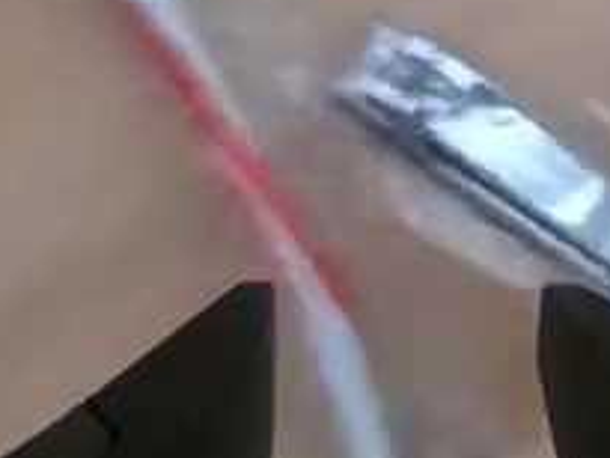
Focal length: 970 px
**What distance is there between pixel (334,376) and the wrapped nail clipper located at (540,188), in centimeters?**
~4.3 cm

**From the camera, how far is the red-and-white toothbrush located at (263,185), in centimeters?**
~15.2 cm

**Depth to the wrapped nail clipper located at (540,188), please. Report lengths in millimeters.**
~146 mm

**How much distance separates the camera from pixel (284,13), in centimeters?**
~15.1 cm

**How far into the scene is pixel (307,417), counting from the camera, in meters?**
~0.154 m

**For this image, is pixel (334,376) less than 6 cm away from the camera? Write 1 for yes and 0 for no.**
0

